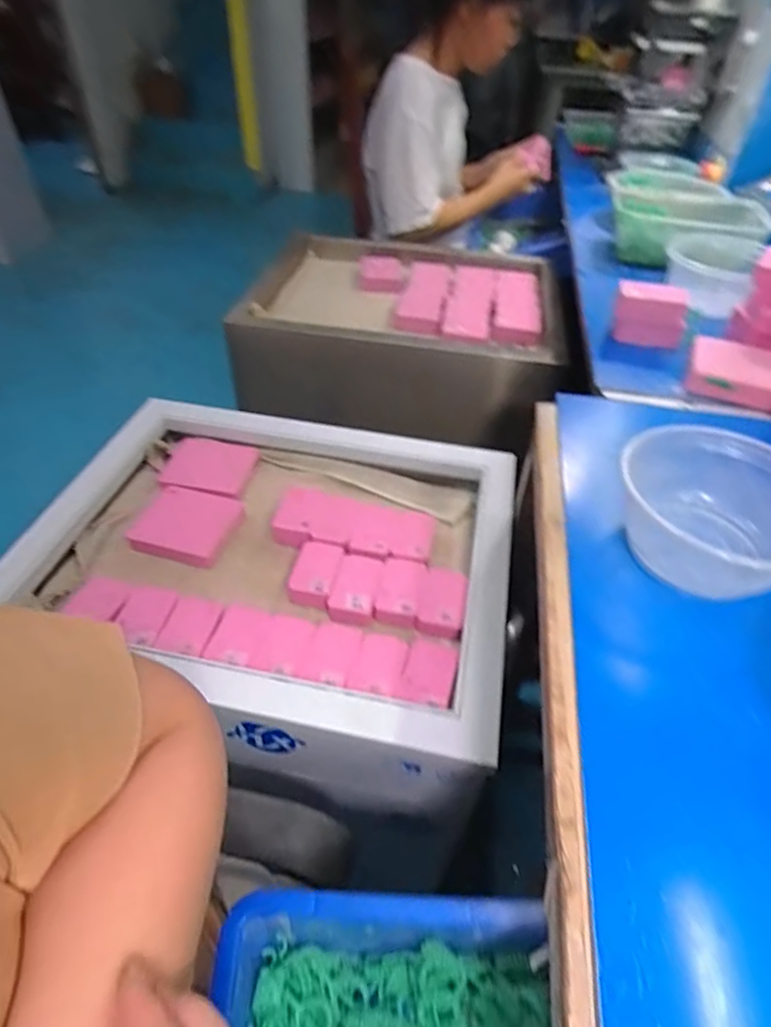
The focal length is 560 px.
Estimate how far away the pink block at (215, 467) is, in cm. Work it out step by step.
Opposite edges: (167, 458), (252, 474)
Actual size ≈ 11.2 cm
Apparent size = √((252 − 167)² + (474 − 458)²) = 86 px
Depth = focal length × actual size ÷ apparent size = 560 × 11.2 ÷ 86 = 72.9 cm
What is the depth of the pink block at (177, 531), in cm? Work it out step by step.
Opposite edges: (127, 537), (242, 503)
Actual size ≈ 14.1 cm
Apparent size = √((242 − 127)² + (537 − 503)²) = 120 px
Depth = focal length × actual size ÷ apparent size = 560 × 14.1 ÷ 120 = 65.8 cm
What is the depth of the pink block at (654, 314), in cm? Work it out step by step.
Opposite edges: (612, 314), (687, 314)
Actual size ≈ 8.5 cm
Apparent size = 687 − 612 = 75 px
Depth = focal length × actual size ÷ apparent size = 560 × 8.5 ÷ 75 = 63.5 cm
